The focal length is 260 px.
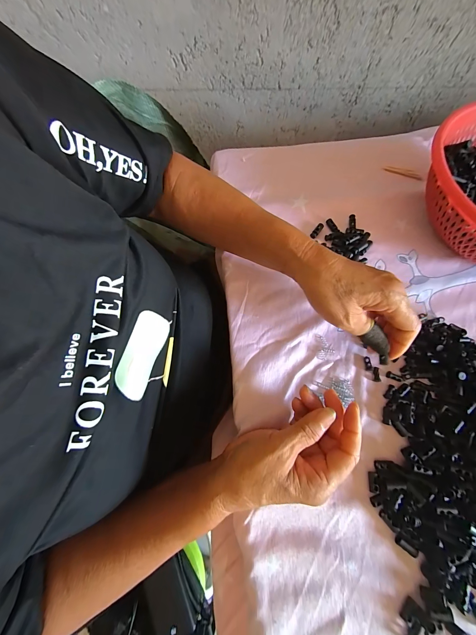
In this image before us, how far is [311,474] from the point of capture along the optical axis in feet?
0.706

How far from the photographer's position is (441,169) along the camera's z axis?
30.6cm

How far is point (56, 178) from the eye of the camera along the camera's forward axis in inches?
7.06

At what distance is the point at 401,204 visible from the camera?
0.395 m

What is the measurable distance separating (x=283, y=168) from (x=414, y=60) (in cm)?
43.5

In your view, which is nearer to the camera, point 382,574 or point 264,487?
point 264,487

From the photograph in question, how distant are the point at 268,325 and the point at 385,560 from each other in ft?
0.840

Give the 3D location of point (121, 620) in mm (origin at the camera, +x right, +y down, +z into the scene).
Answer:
(-204, 528, 450)

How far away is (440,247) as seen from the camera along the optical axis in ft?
1.225

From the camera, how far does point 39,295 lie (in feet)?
0.523

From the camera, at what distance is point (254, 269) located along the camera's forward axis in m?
0.357

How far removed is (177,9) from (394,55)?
0.441 m

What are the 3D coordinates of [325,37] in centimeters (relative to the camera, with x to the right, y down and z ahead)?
(17.1, -54.9, 50.7)

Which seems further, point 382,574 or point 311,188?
point 311,188

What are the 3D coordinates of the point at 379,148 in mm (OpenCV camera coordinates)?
(243, -288, 441)

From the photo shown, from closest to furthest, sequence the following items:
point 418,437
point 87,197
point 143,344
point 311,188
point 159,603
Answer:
point 87,197 < point 143,344 < point 418,437 < point 311,188 < point 159,603

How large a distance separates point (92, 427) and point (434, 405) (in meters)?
0.336

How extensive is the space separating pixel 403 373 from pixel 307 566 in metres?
0.220

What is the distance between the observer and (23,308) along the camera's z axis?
6.03 inches

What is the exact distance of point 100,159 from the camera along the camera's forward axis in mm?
221

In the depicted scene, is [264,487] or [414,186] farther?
[414,186]

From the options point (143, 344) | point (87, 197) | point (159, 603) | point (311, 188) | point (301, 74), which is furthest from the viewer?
point (301, 74)

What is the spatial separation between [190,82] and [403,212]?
20.71 inches
